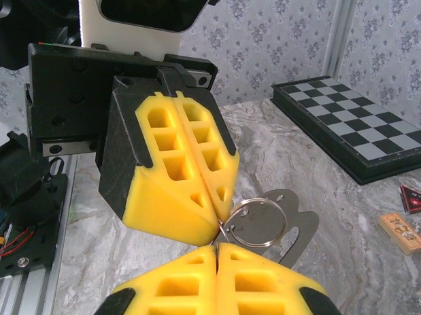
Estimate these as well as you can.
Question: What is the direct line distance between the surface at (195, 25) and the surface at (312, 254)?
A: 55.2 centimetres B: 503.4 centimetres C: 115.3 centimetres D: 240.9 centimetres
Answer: A

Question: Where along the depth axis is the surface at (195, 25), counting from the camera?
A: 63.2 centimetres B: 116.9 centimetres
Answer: A

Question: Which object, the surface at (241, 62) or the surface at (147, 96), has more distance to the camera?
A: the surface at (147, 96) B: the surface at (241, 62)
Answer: B

